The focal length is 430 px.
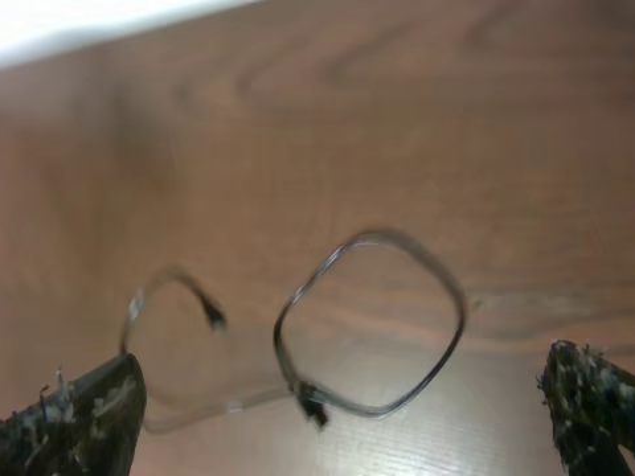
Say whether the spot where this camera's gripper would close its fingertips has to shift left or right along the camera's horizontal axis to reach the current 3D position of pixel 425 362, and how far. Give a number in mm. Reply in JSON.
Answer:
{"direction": "right", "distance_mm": 84}

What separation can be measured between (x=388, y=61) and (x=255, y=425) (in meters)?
0.362

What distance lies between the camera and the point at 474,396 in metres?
0.324

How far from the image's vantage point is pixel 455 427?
1.075 ft

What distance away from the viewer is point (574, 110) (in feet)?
1.027

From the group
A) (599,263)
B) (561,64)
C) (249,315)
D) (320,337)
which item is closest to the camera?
(599,263)

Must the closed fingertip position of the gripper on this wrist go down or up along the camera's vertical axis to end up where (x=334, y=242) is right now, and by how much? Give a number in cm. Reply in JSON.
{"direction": "up", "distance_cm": 3.0}

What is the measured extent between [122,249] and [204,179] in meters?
0.143

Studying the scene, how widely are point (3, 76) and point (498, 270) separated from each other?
2.601 ft

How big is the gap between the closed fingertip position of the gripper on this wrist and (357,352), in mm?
285

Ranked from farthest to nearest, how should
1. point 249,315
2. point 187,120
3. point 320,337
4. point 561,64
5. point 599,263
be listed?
point 187,120
point 249,315
point 320,337
point 561,64
point 599,263

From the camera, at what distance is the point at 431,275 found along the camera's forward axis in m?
0.349

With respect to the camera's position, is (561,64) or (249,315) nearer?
(561,64)

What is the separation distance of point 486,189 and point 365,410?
20.8cm

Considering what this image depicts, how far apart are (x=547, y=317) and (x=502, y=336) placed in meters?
0.035

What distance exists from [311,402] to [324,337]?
5.9cm

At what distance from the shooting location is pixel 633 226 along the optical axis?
28.9 cm

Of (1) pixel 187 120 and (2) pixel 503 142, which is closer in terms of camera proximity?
(2) pixel 503 142

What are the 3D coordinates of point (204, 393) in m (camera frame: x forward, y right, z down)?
(0.442, -0.115, 0.159)

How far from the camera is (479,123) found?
0.345 m

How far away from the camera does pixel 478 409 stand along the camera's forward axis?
12.65 inches

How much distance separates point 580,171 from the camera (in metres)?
0.307

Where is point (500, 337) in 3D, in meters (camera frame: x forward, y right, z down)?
(0.320, 0.139, 0.076)

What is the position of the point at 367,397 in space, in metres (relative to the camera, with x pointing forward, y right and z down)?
(0.363, 0.042, 0.135)

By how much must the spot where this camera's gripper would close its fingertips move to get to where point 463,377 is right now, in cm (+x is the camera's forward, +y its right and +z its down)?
(23.4, 11.1, 7.4)

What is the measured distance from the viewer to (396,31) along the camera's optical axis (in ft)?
1.275

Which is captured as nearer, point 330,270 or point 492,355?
point 492,355
